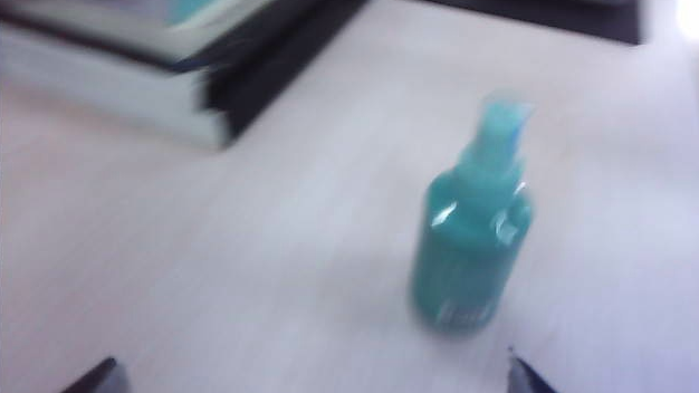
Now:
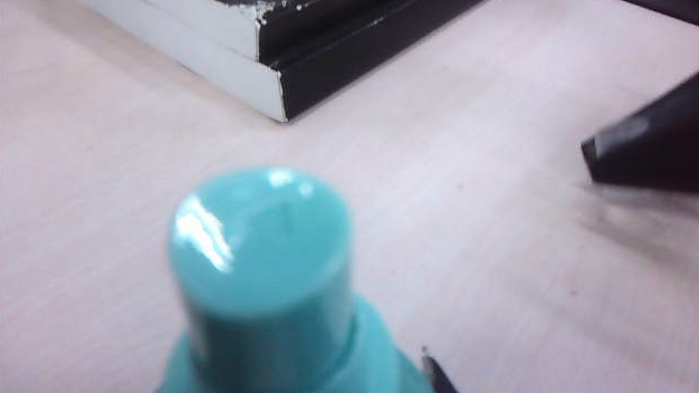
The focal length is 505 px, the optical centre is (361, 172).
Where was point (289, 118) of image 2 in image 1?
[227, 144]
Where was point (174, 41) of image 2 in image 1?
[127, 106]
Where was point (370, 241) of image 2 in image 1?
[304, 211]
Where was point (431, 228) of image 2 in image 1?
[340, 195]
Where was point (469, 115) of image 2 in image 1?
[350, 116]
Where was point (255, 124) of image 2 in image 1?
[205, 154]
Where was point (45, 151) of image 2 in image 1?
[62, 204]
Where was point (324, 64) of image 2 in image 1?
[243, 101]
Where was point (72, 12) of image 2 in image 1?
[28, 97]
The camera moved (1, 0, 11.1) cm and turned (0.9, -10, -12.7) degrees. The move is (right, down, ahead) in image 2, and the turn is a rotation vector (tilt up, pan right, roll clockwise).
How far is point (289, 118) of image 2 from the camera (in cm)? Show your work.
Match in image 1: (227, 144)
Lens distortion: small
With the camera's turn undone = (227, 144) rotated by (-0.9, 10, 12.7) degrees = (326, 134)
Shift in x = 326 - 289 = 37 px
Pixels from centre = 326 - 361 = -35 px
Depth = (focal length * move right - pixels from centre * move ahead) / shift = (505 * 1 - (-35) * 11.1) / 37 = (505 - (-388.5)) / 37 = 893.5 / 37 = 24.1 cm
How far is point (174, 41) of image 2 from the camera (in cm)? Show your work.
Match in image 1: (127, 106)
Lens distortion: small
With the camera's turn undone = (127, 106) rotated by (-0.9, 10, 12.7) degrees = (244, 80)
Shift in x = 244 - 174 = 70 px
Pixels from centre = 244 - 361 = -117 px
Depth = (focal length * move right - pixels from centre * move ahead) / shift = (505 * 1 - (-117) * 11.1) / 70 = (505 - (-1298.7)) / 70 = 1803.7 / 70 = 25.8 cm
